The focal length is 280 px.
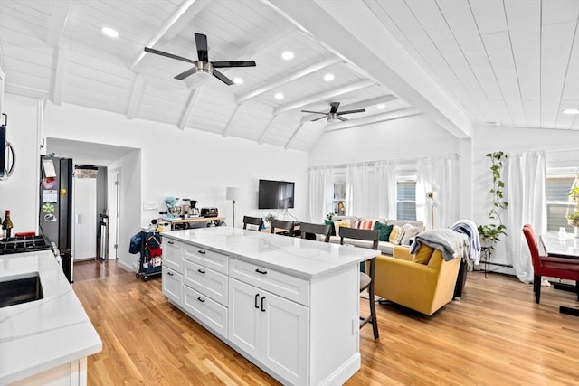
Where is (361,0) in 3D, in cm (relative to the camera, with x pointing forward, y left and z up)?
(192, -49, 131)

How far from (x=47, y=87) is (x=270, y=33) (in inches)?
127

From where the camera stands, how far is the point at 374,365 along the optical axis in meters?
2.30

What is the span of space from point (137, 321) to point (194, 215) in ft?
8.26

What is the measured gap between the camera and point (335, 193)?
7.54m

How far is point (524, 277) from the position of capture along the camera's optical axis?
459 centimetres

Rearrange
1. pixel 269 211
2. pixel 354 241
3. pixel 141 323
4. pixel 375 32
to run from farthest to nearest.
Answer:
pixel 269 211 > pixel 354 241 > pixel 141 323 > pixel 375 32

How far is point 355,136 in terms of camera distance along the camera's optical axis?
702 centimetres

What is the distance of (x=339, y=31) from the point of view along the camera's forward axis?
1.92 metres

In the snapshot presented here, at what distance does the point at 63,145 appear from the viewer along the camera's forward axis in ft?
15.2

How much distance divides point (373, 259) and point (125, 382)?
224cm

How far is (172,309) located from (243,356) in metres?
1.45

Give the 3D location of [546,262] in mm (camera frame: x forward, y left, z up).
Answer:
(3646, -3329, -901)

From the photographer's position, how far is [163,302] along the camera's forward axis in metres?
3.62

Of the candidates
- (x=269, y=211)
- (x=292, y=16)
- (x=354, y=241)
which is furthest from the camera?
(x=269, y=211)

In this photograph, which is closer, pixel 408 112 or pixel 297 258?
pixel 297 258

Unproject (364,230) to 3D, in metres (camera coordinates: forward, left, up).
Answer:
(2.74, -0.73, -0.37)

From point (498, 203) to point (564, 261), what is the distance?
1.50m

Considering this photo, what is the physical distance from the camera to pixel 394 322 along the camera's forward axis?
3.09 meters

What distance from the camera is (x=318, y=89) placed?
5113 mm

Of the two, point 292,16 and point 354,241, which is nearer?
point 292,16

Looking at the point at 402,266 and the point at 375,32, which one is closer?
the point at 375,32

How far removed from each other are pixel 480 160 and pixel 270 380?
5219 millimetres
